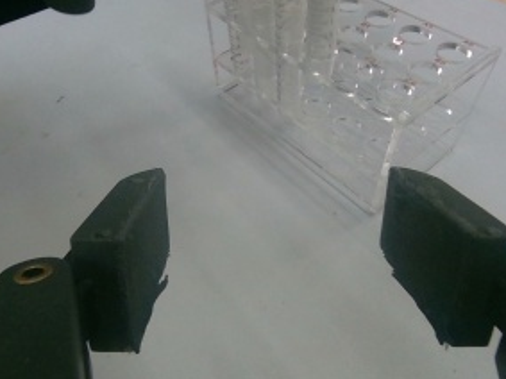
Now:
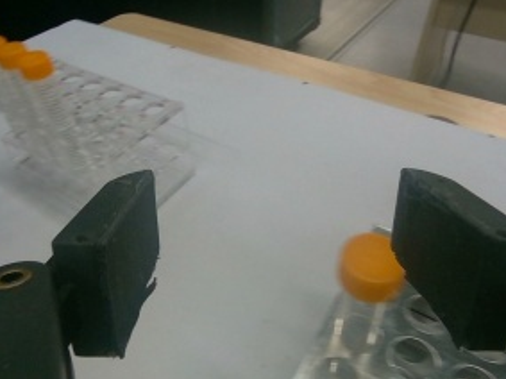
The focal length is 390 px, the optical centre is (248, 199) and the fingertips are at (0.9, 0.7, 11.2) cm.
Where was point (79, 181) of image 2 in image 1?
[300, 128]
